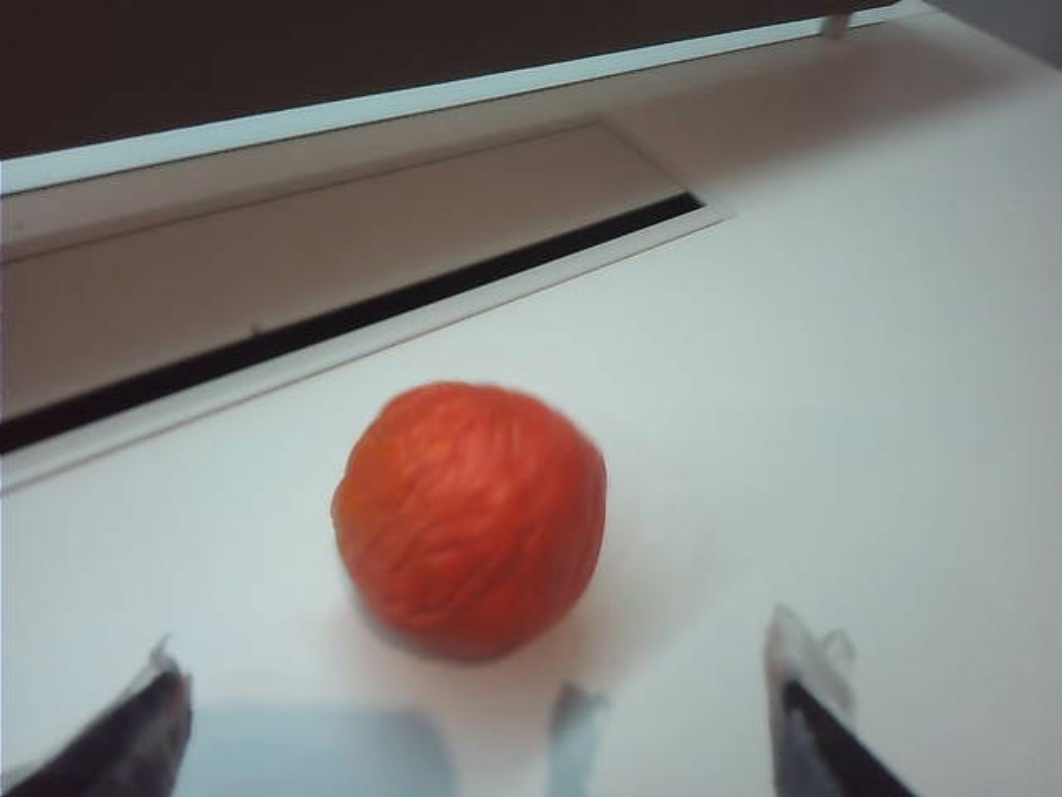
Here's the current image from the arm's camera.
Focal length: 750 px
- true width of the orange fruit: 69 millimeters
